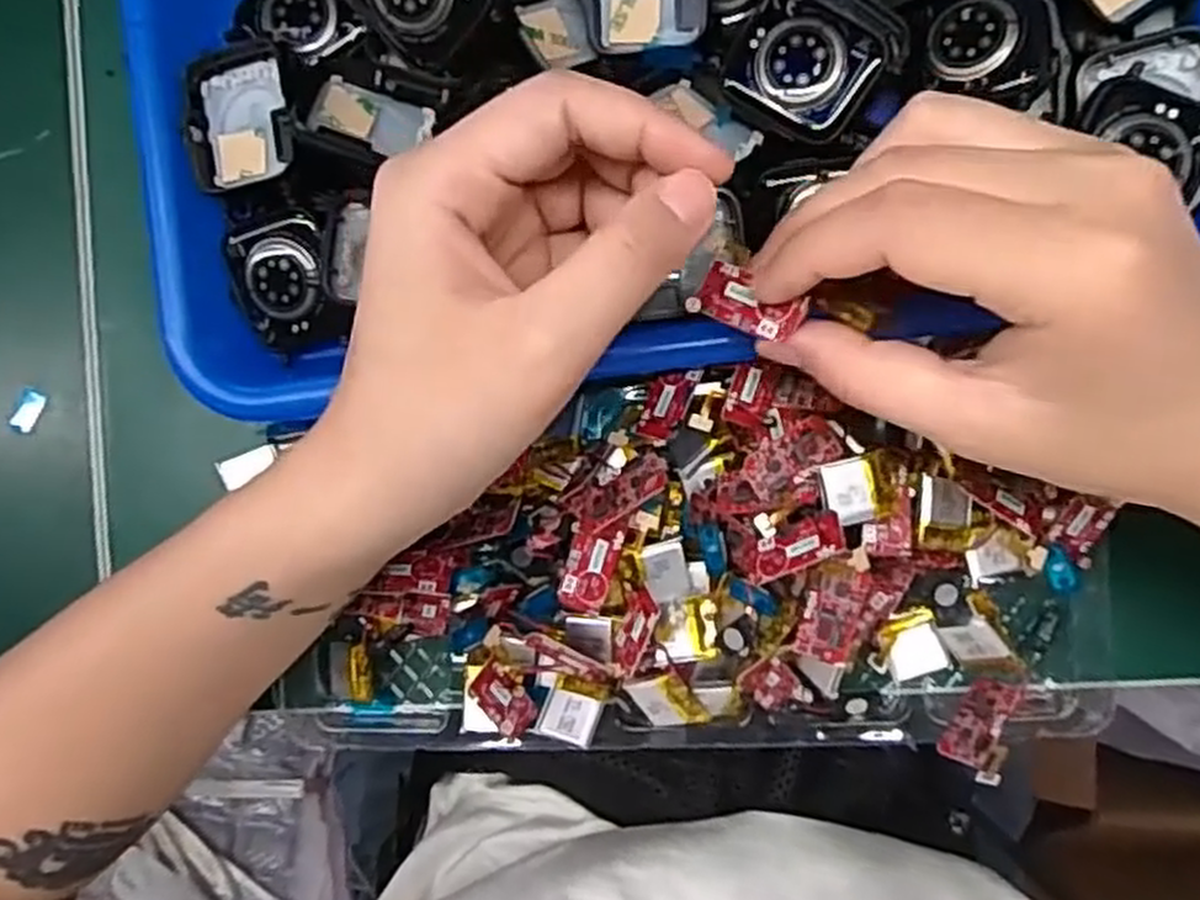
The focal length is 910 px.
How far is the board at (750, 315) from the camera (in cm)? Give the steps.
Edge pixels: (700, 283), (802, 324)
True size ≈ 2.8 cm
Size in the image = sqrt((802 - 700)^2 + (324 - 283)^2) = 110 px
Depth = focal length * true size / size in the image = 910 * 2.8 / 110 = 23.2 cm
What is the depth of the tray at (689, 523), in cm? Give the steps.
Edge pixels: (329, 630), (1111, 671)
True size ≈ 24.0 cm
Size in the image = sqrt((1111 - 329)^2 + (671 - 630)^2) = 783 px
Depth = focal length * true size / size in the image = 910 * 24.0 / 783 = 27.9 cm
